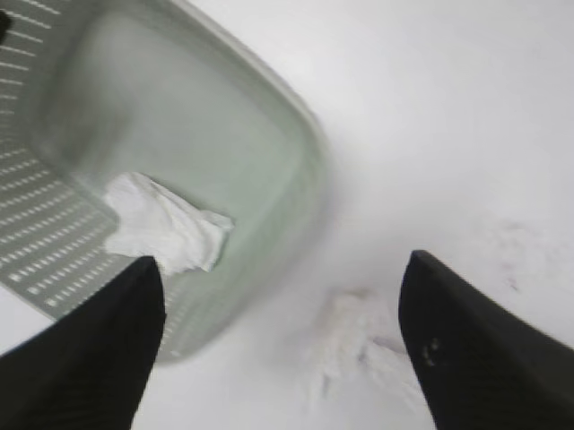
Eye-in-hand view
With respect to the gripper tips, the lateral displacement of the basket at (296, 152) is 11 mm to the right.
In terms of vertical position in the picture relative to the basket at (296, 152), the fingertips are further down.
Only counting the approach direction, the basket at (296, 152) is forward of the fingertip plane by 170 mm.
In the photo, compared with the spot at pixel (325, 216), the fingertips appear lower.
